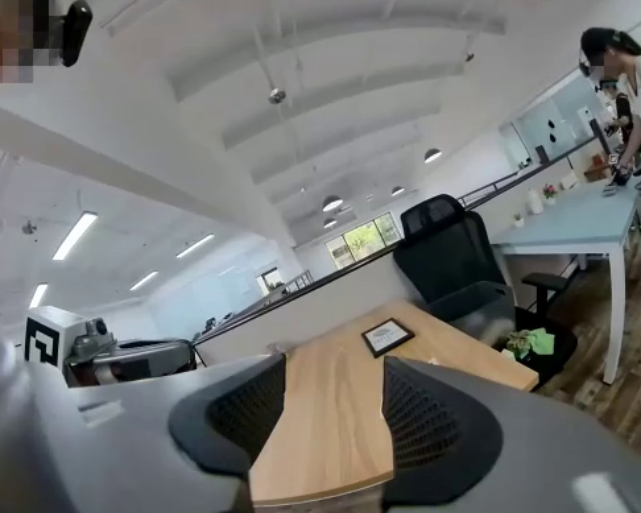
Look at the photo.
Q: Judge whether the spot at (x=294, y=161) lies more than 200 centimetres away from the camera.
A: Yes.
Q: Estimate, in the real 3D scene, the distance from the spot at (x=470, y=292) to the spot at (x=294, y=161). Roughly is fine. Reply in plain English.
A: ~492 centimetres
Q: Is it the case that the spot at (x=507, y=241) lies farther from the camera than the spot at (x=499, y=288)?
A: Yes.
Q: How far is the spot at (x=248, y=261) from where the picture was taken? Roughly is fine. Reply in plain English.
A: That's 599 centimetres.
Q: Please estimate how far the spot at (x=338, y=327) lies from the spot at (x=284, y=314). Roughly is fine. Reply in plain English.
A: Around 30 centimetres, point to point.
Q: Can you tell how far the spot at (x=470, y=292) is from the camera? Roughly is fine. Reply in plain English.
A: The depth is 83 centimetres.
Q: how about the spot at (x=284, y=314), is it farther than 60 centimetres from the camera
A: Yes.
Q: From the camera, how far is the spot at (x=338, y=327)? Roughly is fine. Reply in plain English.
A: The spot at (x=338, y=327) sits about 102 centimetres away.
